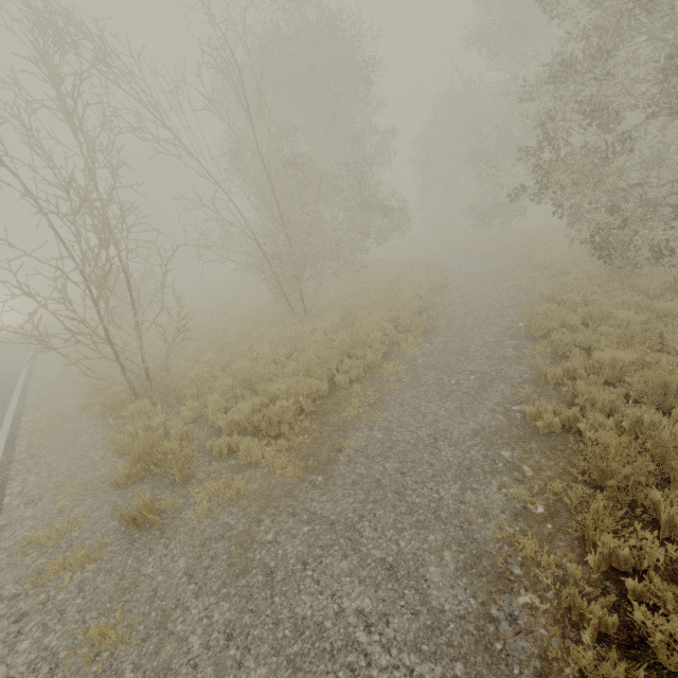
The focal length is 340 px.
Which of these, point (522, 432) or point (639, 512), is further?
point (522, 432)

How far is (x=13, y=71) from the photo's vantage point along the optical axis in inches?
298

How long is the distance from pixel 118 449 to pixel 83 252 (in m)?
4.35

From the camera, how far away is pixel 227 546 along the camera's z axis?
14.6 feet

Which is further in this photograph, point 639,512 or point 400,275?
point 400,275

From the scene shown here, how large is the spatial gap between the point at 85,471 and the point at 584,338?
10999 mm

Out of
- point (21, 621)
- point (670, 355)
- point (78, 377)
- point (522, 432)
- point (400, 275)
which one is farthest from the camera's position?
point (400, 275)

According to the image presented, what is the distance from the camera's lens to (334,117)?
17828 millimetres

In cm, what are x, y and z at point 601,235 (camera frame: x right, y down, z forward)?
(737, -290, 953)

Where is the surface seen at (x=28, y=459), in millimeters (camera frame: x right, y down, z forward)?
(-6764, 2616, 7375)

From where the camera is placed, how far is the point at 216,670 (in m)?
3.20

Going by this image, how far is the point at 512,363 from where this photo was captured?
797 centimetres

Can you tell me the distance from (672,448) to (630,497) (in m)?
1.09

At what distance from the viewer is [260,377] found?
31.2ft

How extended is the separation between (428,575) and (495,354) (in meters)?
6.01

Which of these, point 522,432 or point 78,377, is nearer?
point 522,432

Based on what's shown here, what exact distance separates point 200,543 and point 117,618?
3.47 ft

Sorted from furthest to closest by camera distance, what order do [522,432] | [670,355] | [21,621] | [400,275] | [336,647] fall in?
[400,275] > [670,355] > [522,432] > [21,621] > [336,647]

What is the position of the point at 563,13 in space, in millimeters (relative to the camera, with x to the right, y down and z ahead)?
(5623, -8175, 8508)

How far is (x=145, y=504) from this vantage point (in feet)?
16.6
